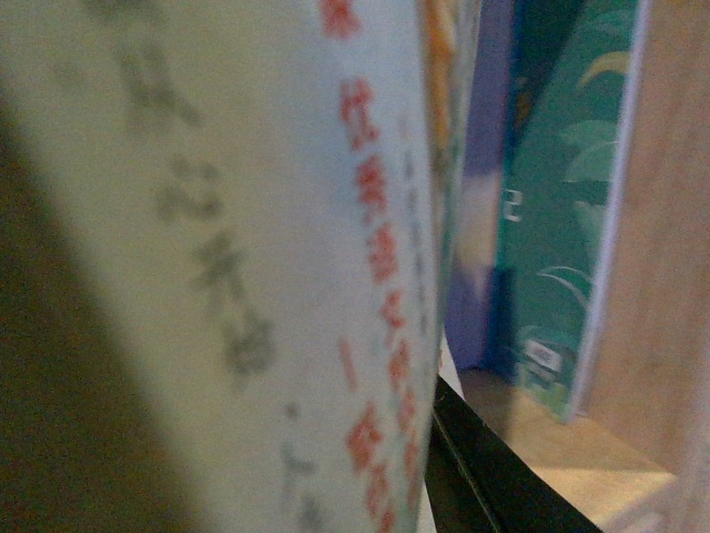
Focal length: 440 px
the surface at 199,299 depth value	59 millimeters
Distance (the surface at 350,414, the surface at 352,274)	23 millimeters
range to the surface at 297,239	63 millimeters
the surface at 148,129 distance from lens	55 millimeters
